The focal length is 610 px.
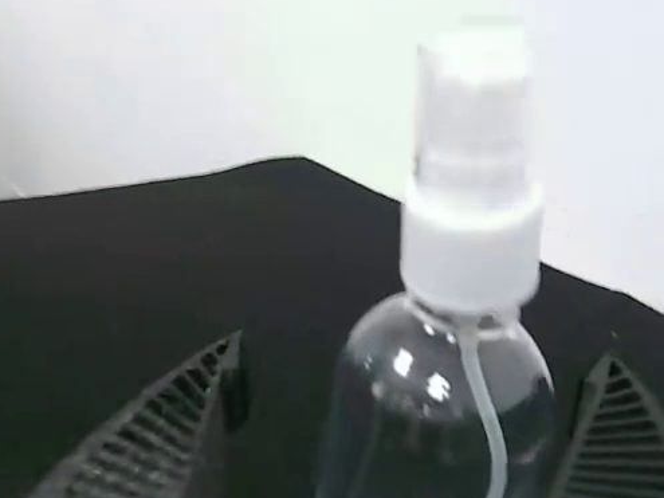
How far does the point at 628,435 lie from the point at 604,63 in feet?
1.168

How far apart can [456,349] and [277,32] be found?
54.3 centimetres

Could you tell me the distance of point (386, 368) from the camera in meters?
0.114

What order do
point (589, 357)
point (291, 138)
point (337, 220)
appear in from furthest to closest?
point (291, 138) > point (337, 220) > point (589, 357)

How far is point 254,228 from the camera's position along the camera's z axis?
39.2 cm

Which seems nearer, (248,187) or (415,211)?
(415,211)

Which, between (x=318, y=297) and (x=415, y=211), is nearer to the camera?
(x=415, y=211)

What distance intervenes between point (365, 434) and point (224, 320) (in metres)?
0.184

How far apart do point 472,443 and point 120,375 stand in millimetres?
176

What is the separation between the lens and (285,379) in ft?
0.847

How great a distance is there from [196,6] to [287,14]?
0.154 metres

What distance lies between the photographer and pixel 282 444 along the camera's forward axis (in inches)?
8.84

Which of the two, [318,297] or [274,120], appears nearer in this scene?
[318,297]

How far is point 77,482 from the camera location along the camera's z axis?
8.6 centimetres

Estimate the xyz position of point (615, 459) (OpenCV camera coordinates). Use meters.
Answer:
(0.040, 0.030, 0.088)

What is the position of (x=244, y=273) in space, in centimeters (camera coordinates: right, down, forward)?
(-4.9, 1.4, 33.7)

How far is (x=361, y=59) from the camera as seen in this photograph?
1.734 feet

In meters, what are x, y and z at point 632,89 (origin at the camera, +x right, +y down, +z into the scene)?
(0.184, -0.098, 0.385)

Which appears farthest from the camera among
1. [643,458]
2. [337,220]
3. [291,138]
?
[291,138]

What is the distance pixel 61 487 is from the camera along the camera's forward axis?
0.084 meters

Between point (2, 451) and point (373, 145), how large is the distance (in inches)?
16.06

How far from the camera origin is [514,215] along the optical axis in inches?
3.94

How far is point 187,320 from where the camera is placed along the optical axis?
0.944 ft
